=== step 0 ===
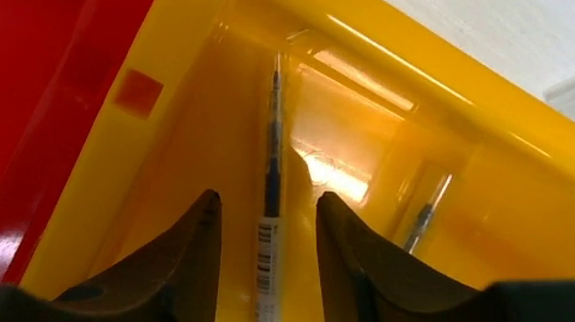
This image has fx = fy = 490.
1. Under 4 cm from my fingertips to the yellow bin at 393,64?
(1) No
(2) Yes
1
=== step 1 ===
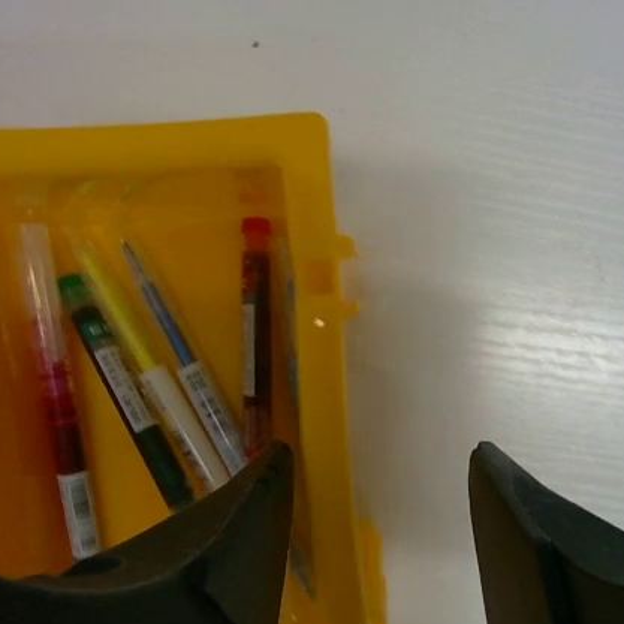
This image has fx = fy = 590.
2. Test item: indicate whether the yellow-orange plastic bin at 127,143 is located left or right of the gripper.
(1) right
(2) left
2
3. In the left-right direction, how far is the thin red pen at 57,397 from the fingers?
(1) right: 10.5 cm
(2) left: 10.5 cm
2
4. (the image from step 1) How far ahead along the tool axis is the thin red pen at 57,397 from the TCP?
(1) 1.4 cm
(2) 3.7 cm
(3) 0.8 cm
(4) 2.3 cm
2
